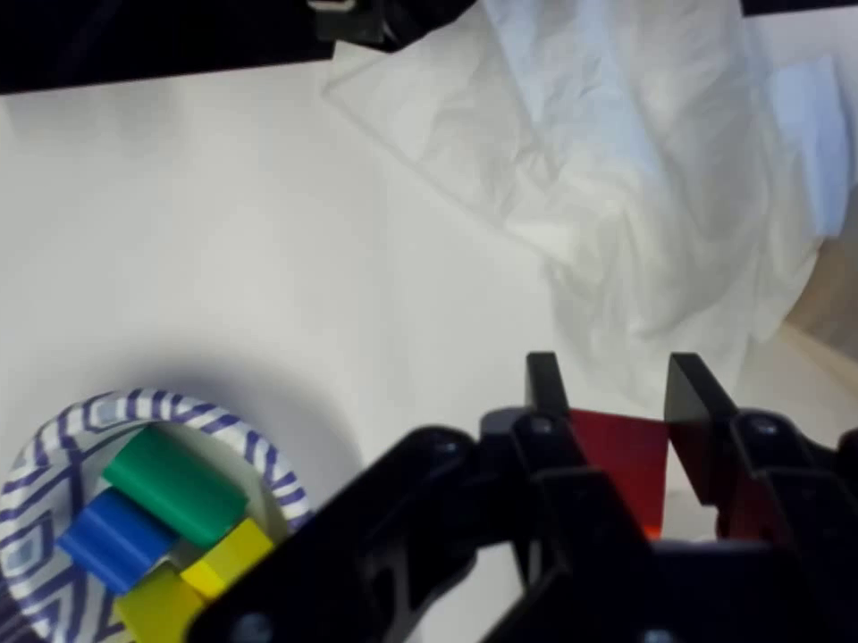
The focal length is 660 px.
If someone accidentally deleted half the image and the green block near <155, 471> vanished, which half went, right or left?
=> left
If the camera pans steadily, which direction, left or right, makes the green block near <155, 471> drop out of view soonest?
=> right
